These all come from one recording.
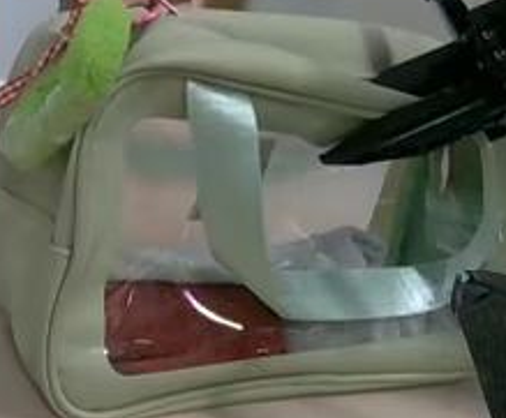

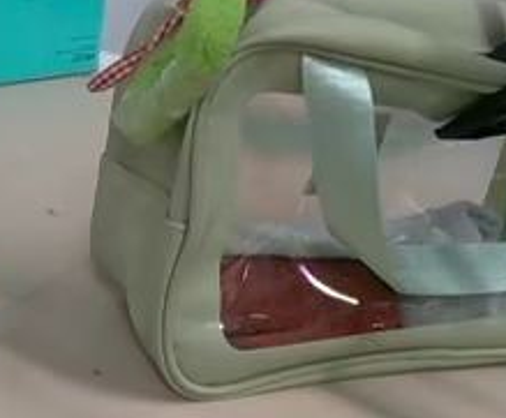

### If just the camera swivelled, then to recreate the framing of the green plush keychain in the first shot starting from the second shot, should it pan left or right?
right

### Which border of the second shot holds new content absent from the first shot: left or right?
left

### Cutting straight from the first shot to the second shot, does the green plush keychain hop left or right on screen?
right

